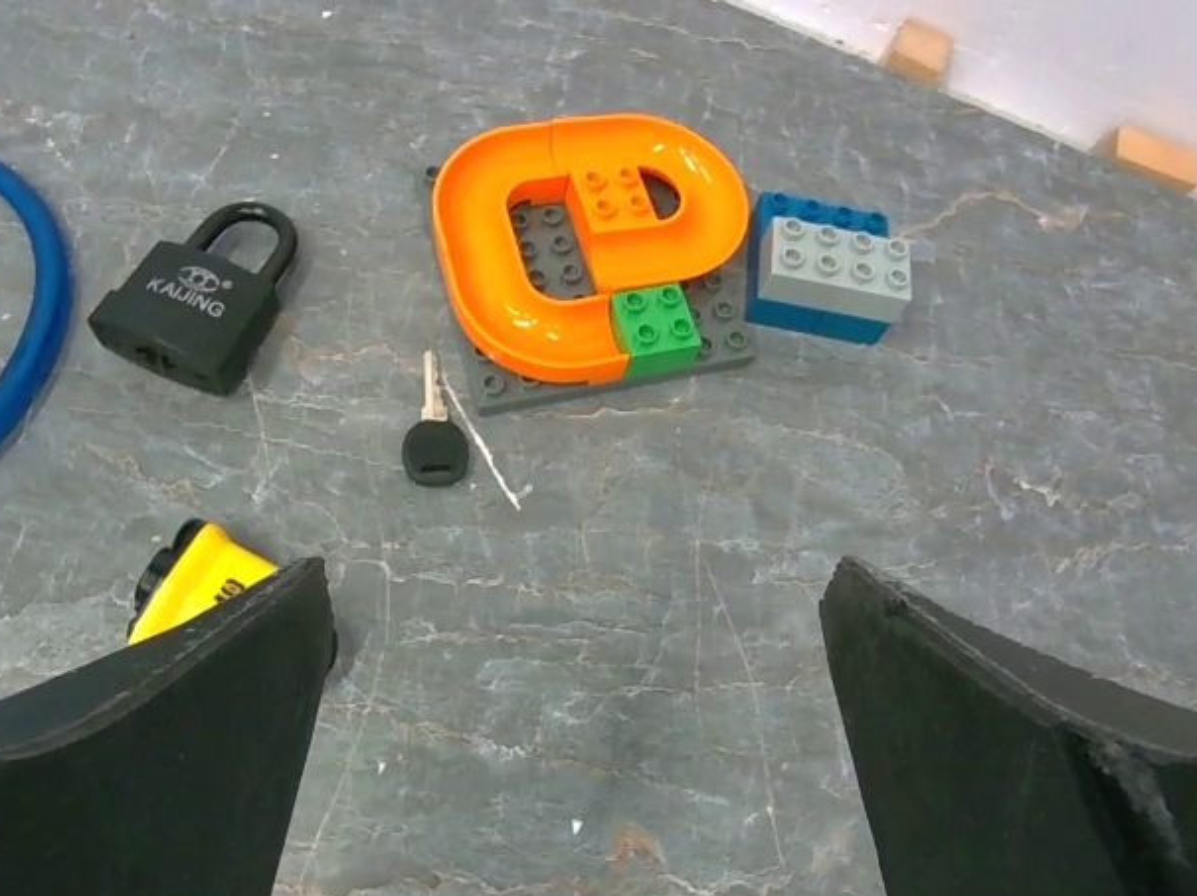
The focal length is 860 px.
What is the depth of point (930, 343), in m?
0.41
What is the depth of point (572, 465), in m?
0.36
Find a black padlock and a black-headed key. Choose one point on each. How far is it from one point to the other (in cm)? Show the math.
Black padlock: at (184, 321), depth ≈ 32.8 cm
Black-headed key: at (434, 440), depth ≈ 34.9 cm
Difference across the image ≈ 10.3 cm
Depth difference = 34.9 − 32.8 = 2.1 cm
Total distance = √(difference across the image² + depth difference²) = √(10.3² + 2.1²) = 10.5 cm
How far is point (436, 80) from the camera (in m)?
0.43
